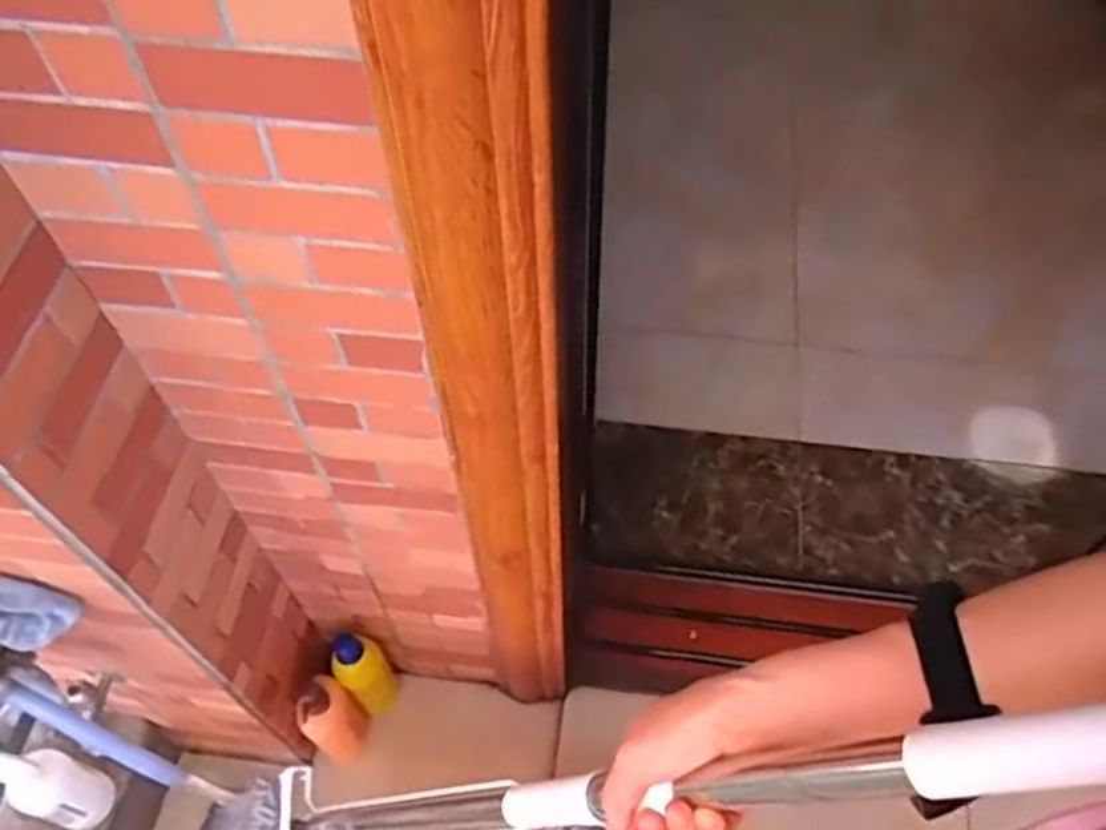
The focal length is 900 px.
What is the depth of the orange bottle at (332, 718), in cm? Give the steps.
Endpoints: (302, 690), (362, 747)
Actual span ≈ 12.2 cm
Span in pixels = √((362 − 302)² + (747 − 690)²) = 83 px
Distance from the camera = focal length × actual span / span in pixels = 900 × 12.2 / 83 = 132.3 cm
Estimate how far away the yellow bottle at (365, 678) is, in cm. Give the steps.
Endpoints: (334, 638), (394, 700)
Actual span ≈ 12.8 cm
Span in pixels = √((394 − 334)² + (700 − 638)²) = 86 px
Distance from the camera = focal length × actual span / span in pixels = 900 × 12.8 / 86 = 134.0 cm
